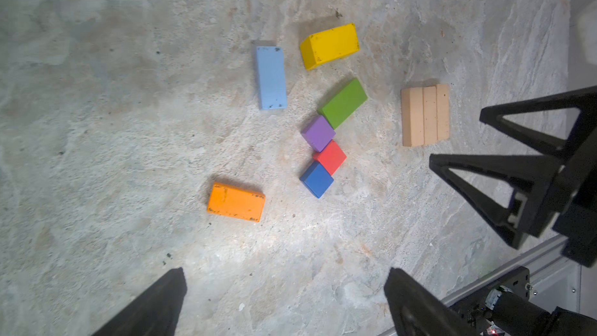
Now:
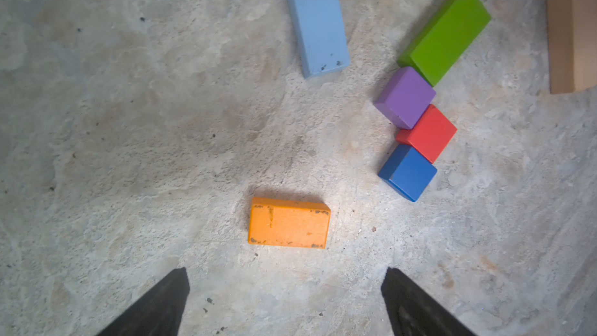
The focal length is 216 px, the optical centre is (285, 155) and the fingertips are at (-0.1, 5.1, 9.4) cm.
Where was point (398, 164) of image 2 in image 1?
[310, 172]
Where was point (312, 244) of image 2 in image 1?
[250, 218]
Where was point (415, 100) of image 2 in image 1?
[323, 135]
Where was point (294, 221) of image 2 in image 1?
[240, 199]
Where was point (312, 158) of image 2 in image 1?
[258, 161]
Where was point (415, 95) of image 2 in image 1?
[323, 132]
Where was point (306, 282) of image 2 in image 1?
[243, 249]
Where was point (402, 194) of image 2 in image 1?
[313, 193]
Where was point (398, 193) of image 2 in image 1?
[311, 192]
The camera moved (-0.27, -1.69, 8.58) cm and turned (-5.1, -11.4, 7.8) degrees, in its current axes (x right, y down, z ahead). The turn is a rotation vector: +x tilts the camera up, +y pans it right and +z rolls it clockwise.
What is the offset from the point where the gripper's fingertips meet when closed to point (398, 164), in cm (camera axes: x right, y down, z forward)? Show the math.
In image 1: (310, 172)
Lens distortion: small
With the camera's turn undone = (310, 172) rotated by (5.1, 11.4, -7.8) degrees = (356, 146)
Parallax in x = 356 - 398 = -42 px
Pixels from centre = 356 - 285 = 71 px
Depth = (focal length × move right - pixels from centre × move ahead) / parallax = (216 × (-0.27) - 71 × 8.58) / (-42) = (-58.32 - 609.18) / (-42) = -667.5 / (-42) = 15.9 cm
Right of the camera = (x - centre x) × depth / focal length = (398 - 285) × 15.9 / 216 = 8.3 cm
Down from the camera = (y - centre y) × depth / focal length = (164 - 155) × 15.9 / 216 = 0.7 cm
Offset = (right, down, depth) - fingertips = (8.3, 0.7, 15.9) - (-0.1, 5.1, 9.4) = (8.4, -4.4, 6.5) cm
Between the fingers? no
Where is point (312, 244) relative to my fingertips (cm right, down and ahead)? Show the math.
In image 1: (250, 218)
Lens distortion: small
With the camera's turn undone = (250, 218) rotated by (5.1, 11.4, -7.8) degrees = (301, 198)
Parallax in y = 198 - 244 = -46 px
Pixels from centre = 198 - 155 = 43 px
Depth = (focal length × move down - pixels from centre × move ahead) / parallax = (216 × (-1.69) - 43 × 8.58) / (-46) = (-365.04 - 368.94) / (-46) = -733.98 / (-46) = 16.0 cm
Right of the camera ≈ 2.0 cm
Down from the camera ≈ 6.1 cm
Offset = (right, down, depth) - fingertips = (2.0, 6.1, 16.0) - (-0.1, 5.1, 9.4) = (2.1, 1.0, 6.6) cm
Between the fingers? no
